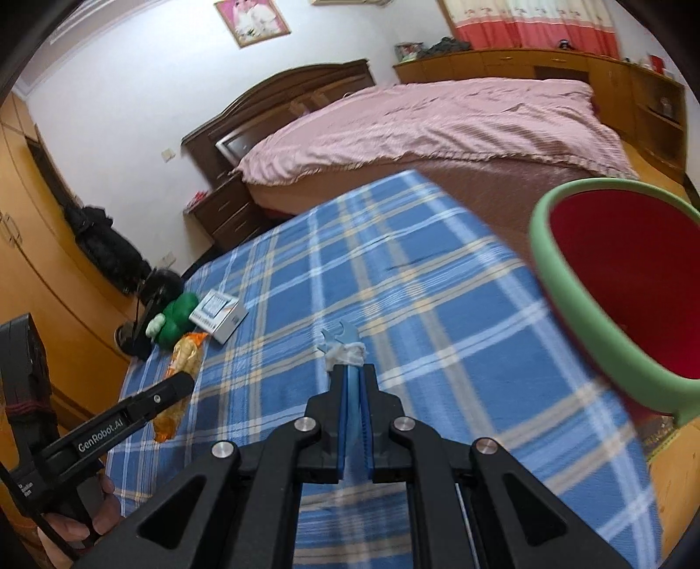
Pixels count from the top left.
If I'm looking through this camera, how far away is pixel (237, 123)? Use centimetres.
161.0 cm
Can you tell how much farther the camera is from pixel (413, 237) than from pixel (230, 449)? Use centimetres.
19.4 cm
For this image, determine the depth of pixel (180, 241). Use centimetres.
171.0 cm
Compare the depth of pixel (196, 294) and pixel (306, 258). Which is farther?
pixel (196, 294)
